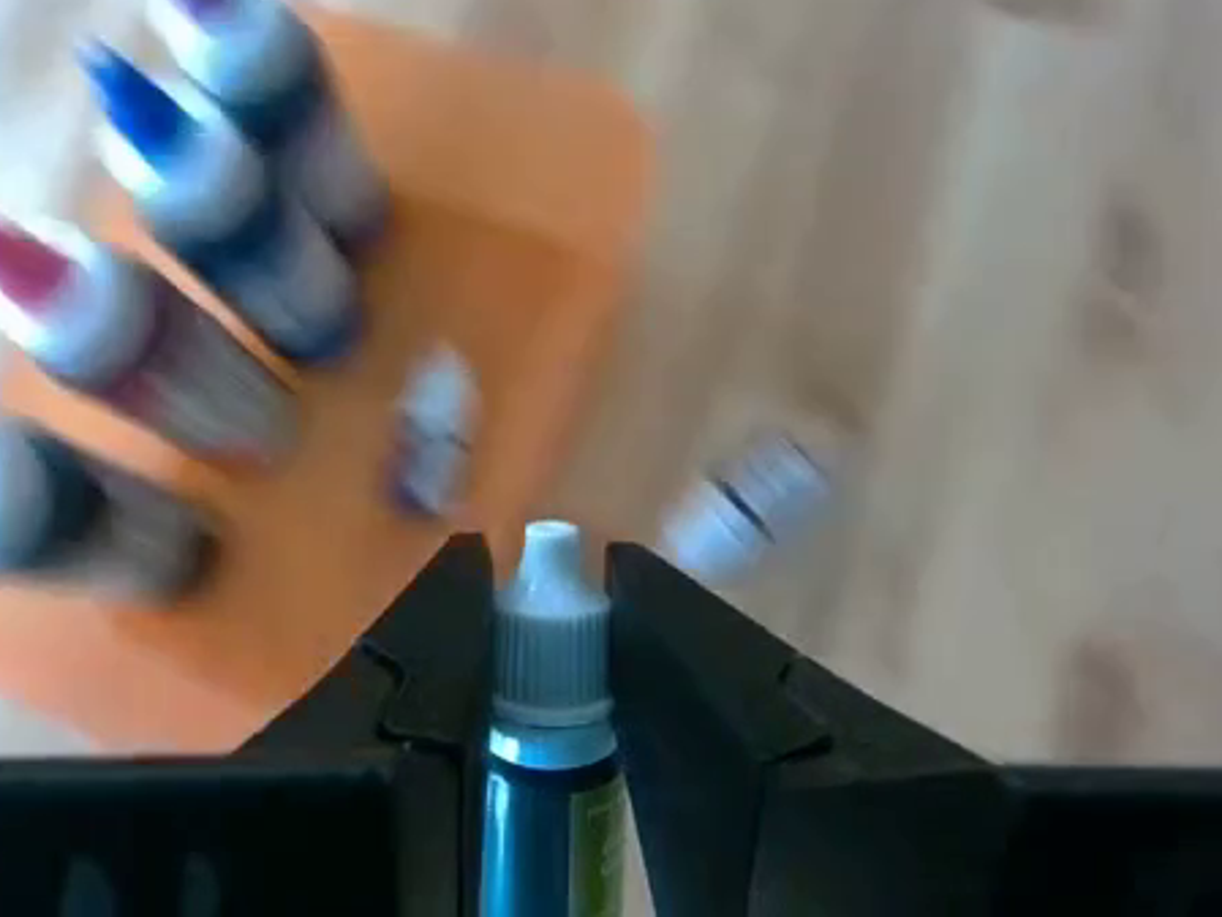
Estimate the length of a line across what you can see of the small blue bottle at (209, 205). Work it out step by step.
Real size ≈ 2.9 cm
Edges: (164, 244), (262, 161)
Size in the image = √((262 - 164)² + (244 - 161)²) = 128 px
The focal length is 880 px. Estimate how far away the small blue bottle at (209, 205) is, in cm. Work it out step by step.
Distance = focal length · real size / size in the image = 880 · 2.9 / 128 = 19.9 cm
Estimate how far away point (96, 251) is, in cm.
17.9
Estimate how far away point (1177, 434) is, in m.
0.227
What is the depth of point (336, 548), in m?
0.256
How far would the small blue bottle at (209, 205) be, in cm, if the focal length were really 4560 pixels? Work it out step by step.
Distance = focal length · real size / size in the image = 4560 · 2.9 / 128 = 103.3 cm
